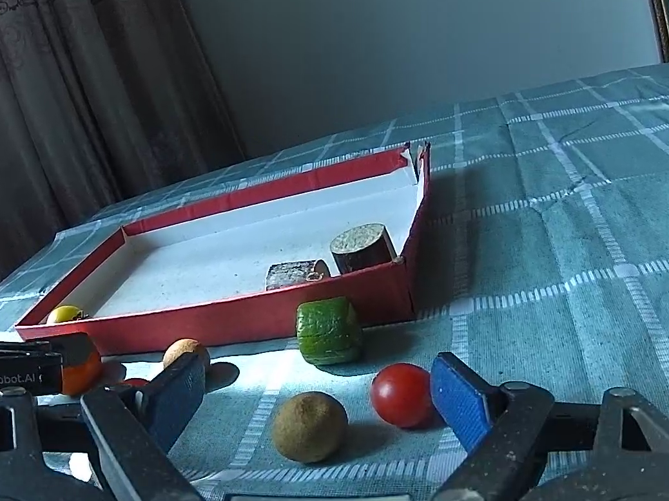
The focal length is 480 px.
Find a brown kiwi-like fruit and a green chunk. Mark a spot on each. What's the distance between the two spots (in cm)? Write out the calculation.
Brown kiwi-like fruit: pixel (310, 426), depth ≈ 16.7 cm
Green chunk: pixel (329, 331), depth ≈ 21.6 cm
Gap across the image ≈ 2.8 cm
Depth gap = 21.6 − 16.7 = 4.9 cm
Straight-line distance = √(gap across the image² + depth gap²) = √(2.8² + 4.9²) = 5.6 cm
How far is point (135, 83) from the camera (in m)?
1.221
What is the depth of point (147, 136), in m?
1.235
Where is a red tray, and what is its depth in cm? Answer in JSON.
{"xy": [220, 312], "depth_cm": 26.0}
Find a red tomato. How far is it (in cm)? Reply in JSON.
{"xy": [400, 394], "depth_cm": 17.0}
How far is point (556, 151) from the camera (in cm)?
36.6
